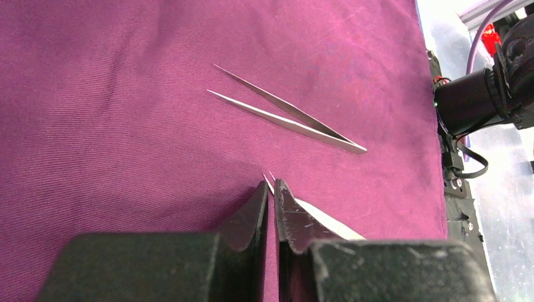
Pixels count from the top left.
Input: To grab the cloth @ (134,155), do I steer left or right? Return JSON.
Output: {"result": "left"}
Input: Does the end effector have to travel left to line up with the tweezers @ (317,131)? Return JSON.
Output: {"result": false}
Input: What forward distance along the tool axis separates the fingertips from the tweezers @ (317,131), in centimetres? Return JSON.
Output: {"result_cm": 5.0}
